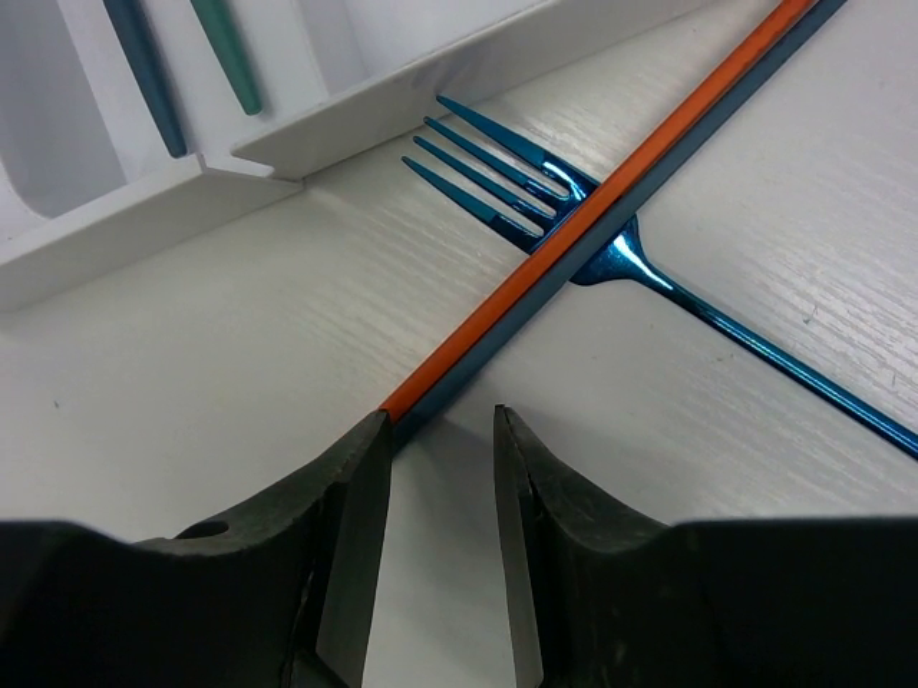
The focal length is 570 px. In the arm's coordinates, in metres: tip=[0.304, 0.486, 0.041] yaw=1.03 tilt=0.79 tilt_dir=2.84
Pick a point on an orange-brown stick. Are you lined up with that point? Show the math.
Orange-brown stick: at (776, 25)
Spot straight below the gripper: (450, 414)
Error right in the image ≈ 0.076 m
Error up in the image ≈ 0.090 m
Image right, in the arm's axes = (cos(yaw), sin(yaw)) = (cos(1.03), sin(1.03)) = (0.515, 0.857)
Image up, in the arm's axes = (-sin(yaw), cos(yaw)) = (-0.857, 0.515)
Move = error right × image right + error up × image up = 0.076 × (0.515, 0.857) + 0.090 × (-0.857, 0.515) = (-0.038, 0.111) m
Goal = tip + move = (0.304, 0.486) + (-0.038, 0.111) = (0.266, 0.597) m
Distance to move = √((-0.038)² + 0.111²) = 0.117 m
Lined up (within 0.02 m)? 0.117 ≥ 0.02, so no
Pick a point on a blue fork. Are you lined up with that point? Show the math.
Blue fork: at (620, 258)
Spot straight below the gripper: (450, 414)
Error right in the image ≈ 0.045 m
Error up in the image ≈ 0.042 m
Image right, in the arm's axes = (cos(yaw), sin(yaw)) = (cos(1.03), sin(1.03)) = (0.515, 0.857)
Image up, in the arm's axes = (-sin(yaw), cos(yaw)) = (-0.857, 0.515)
Move = error right × image right + error up × image up = 0.045 × (0.515, 0.857) + 0.042 × (-0.857, 0.515) = (-0.013, 0.060) m
Goal = tip + move = (0.304, 0.486) + (-0.013, 0.060) = (0.291, 0.546) m
Distance to move = √((-0.013)² + 0.060²) = 0.061 m
Lined up (within 0.02 m)? 0.061 ≥ 0.02, so no
